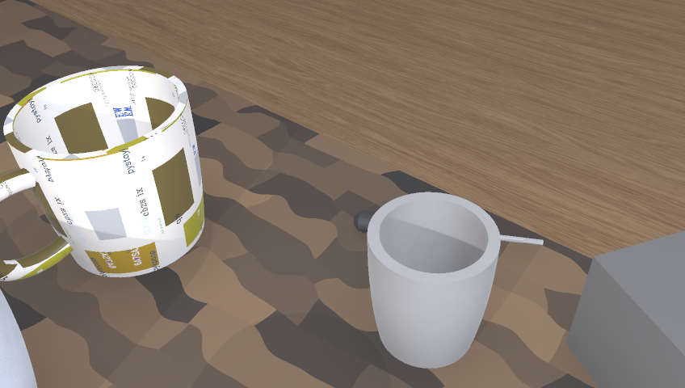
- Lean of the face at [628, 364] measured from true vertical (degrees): 0 degrees
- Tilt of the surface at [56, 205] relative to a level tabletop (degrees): 87 degrees
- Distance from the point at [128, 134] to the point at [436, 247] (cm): 19.2 cm
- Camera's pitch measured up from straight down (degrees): 51 degrees
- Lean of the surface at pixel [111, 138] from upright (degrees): 4 degrees
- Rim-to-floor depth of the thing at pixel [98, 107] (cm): 7.3 cm
